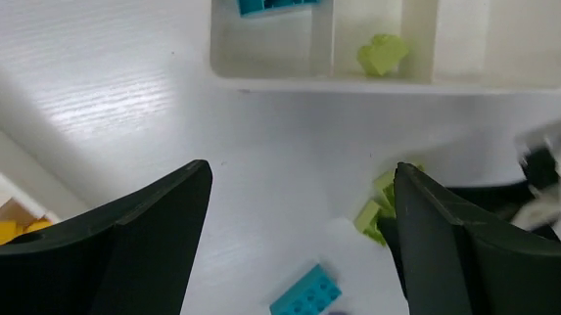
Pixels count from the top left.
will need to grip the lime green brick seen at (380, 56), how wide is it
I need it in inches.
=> 1.6in, roughly.
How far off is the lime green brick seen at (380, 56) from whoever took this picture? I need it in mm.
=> 324mm or so.
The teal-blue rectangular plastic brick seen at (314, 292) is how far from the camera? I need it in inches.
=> The camera is 14.2in from the teal-blue rectangular plastic brick seen at (314, 292).
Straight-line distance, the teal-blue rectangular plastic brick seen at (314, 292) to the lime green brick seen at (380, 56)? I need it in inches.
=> Looks like 8.9in.
